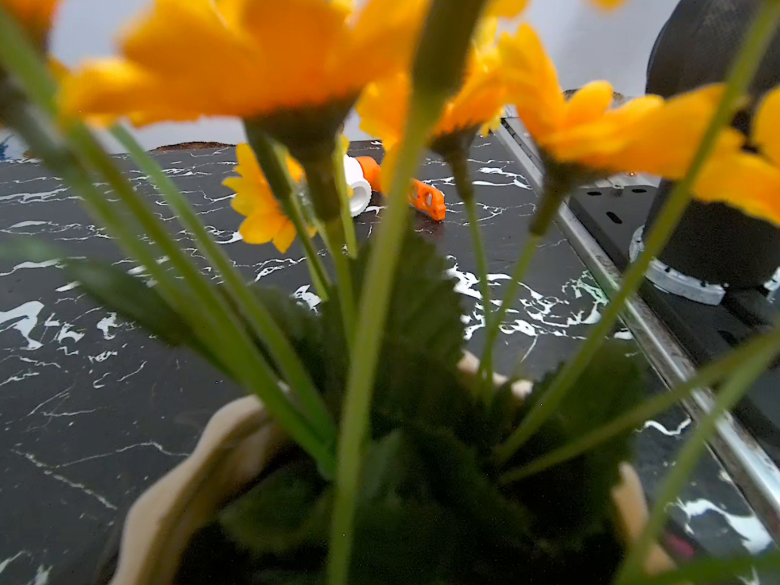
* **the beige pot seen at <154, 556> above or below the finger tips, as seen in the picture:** Below
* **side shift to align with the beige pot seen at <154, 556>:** Left: 45 mm
